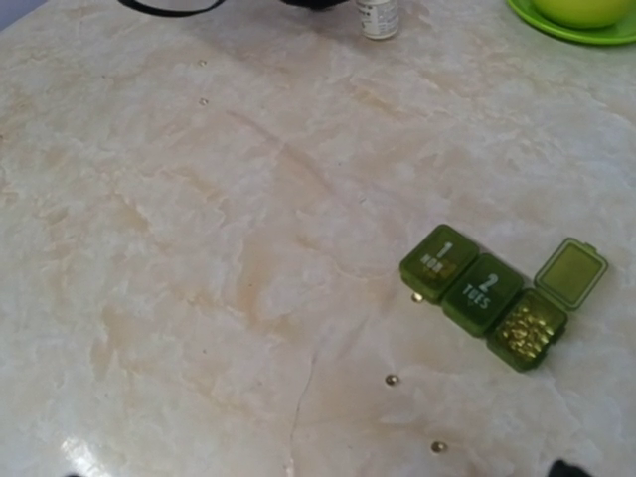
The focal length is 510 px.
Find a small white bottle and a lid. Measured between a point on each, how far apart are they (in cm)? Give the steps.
Small white bottle: at (372, 15), depth ≈ 40.4 cm
Lid: at (574, 268), depth ≈ 25.9 cm
Gap across the image ≈ 22.5 cm
Depth gap = 40.4 − 25.9 = 14.5 cm
Total distance = √(gap across the image² + depth gap²) = √(22.5² + 14.5²) = 26.8 cm
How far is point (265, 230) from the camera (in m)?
0.327
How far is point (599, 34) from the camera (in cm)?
38.1
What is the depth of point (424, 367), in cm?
26.1
